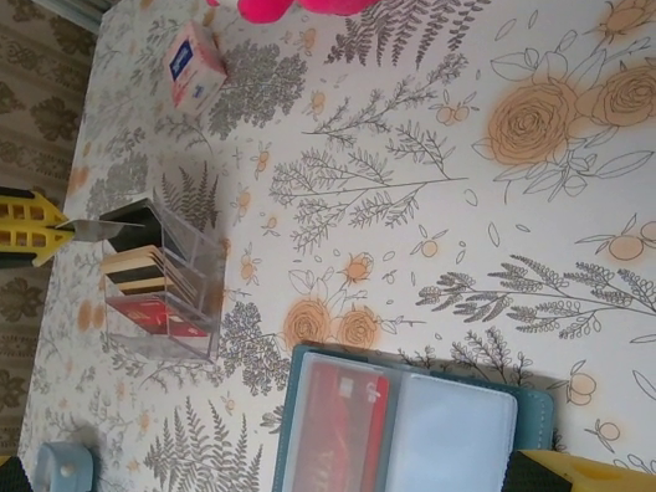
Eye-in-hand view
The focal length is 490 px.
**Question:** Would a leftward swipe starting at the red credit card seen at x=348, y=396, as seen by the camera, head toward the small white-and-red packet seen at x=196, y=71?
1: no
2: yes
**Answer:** 2

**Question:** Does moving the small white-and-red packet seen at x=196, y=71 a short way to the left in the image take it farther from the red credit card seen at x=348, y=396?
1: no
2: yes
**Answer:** 2

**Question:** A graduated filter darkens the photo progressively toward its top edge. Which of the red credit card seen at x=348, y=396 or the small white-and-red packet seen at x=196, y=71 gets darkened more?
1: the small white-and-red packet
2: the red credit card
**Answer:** 1

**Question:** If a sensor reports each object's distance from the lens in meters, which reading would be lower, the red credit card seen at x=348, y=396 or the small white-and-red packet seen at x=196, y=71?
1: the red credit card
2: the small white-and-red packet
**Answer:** 1

